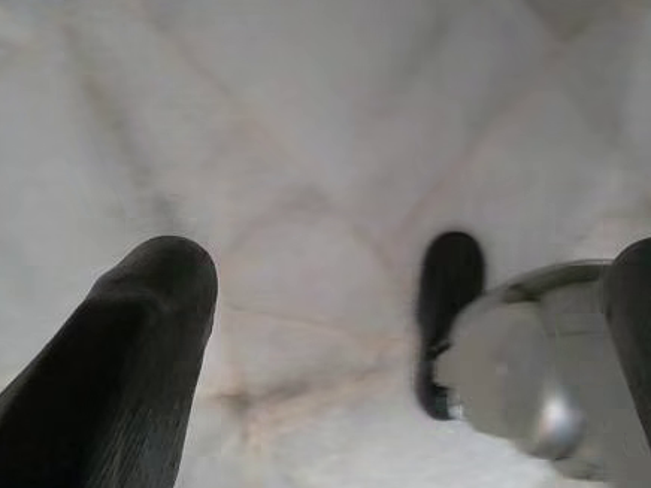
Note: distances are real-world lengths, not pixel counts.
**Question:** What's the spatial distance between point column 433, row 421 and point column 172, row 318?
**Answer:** 57.2 cm

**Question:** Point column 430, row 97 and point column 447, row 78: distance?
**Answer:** 2.5 cm

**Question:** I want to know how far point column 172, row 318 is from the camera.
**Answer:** 8.1 cm

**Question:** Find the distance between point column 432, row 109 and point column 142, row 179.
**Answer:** 29.8 cm

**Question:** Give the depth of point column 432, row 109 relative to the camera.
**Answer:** 59.6 cm

